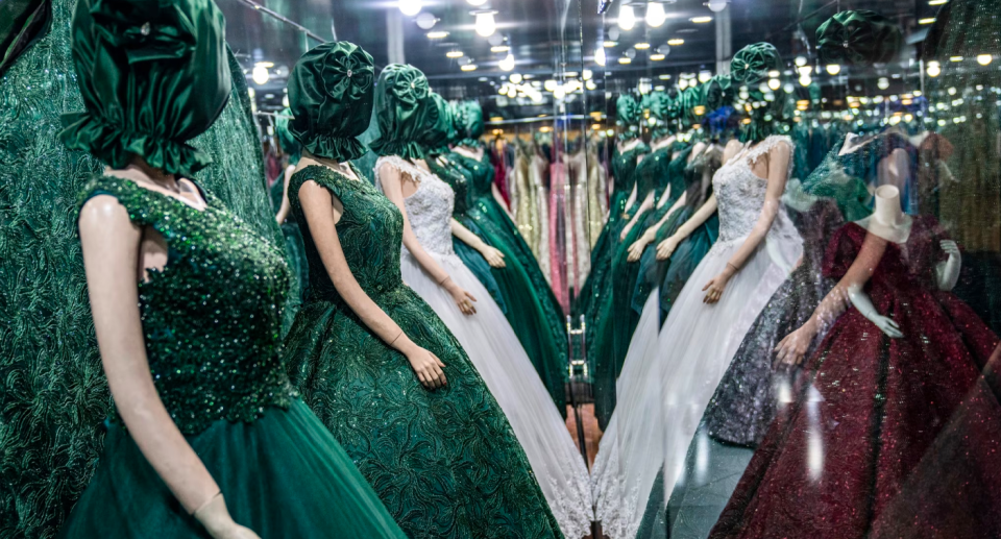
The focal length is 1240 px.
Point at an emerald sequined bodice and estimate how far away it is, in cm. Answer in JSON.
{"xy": [208, 310], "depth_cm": 229.9}
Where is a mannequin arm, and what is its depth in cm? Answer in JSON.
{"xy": [353, 291], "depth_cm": 308.8}
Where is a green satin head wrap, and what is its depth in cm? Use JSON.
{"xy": [332, 100], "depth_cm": 311.1}
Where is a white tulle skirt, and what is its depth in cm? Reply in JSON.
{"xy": [513, 391], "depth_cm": 430.4}
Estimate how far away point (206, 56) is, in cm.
230.2
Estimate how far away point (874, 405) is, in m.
2.624
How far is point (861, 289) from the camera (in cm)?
261.2
